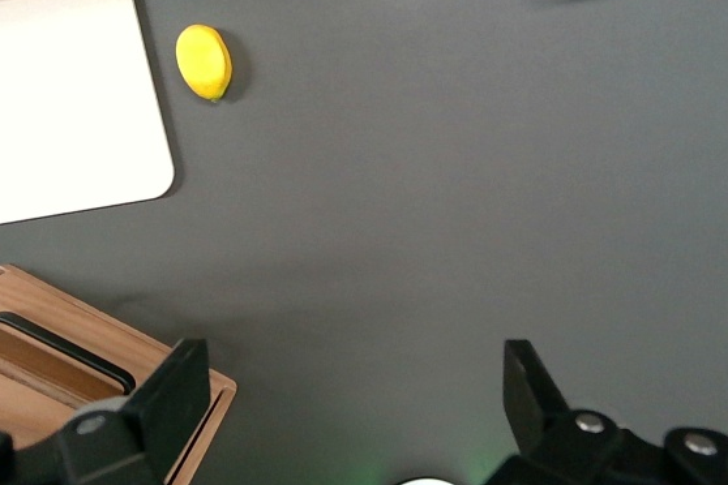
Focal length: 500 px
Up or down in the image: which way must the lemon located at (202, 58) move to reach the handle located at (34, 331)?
down
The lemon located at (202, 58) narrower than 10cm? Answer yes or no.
Yes
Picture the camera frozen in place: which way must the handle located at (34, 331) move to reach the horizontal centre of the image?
right
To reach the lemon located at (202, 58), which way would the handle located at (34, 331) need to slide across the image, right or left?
right
